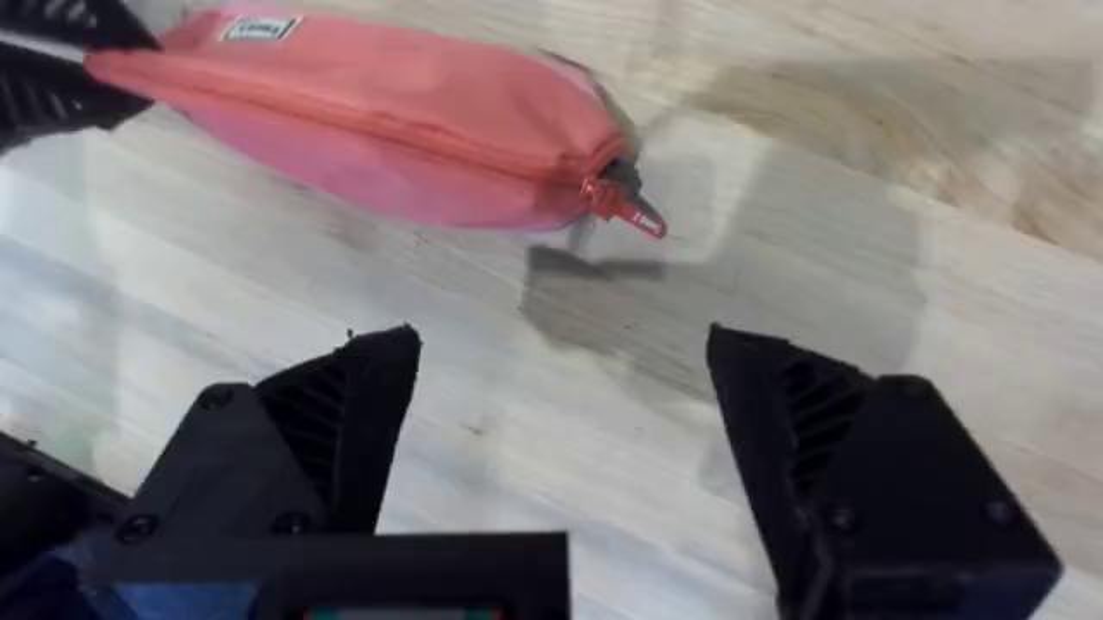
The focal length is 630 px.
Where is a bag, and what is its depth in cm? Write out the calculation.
Position in the image: (373, 112)
Opposite edges: (87, 65), (613, 162)
Span in the image = sqrt((613 - 87)^2 + (162 - 65)^2) = 535 px
Actual span ≈ 21.9 cm
Depth = focal length * actual span / span in the image = 630 * 21.9 / 535 = 25.8 cm
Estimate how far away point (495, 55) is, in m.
0.282
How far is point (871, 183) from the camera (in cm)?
29.1
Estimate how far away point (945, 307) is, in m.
0.297
